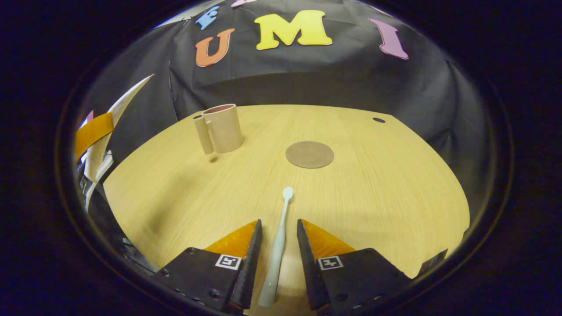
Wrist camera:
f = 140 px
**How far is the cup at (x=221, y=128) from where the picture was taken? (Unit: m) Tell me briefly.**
Depth: 0.255m.

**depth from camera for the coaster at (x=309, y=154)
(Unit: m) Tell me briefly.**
Somewhere near 0.268m.

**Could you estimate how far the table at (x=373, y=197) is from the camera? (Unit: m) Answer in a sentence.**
The depth is 0.169m.

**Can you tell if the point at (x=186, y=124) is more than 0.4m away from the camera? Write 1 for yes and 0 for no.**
1

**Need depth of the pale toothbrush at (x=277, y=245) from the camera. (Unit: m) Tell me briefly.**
About 0.122m from the camera.

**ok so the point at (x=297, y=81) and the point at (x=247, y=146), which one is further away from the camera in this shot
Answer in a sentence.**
The farther one is the point at (x=297, y=81).

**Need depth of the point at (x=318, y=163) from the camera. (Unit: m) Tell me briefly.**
0.242m or so.

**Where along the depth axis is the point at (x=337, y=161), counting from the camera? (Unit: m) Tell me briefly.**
Looks like 0.245m.

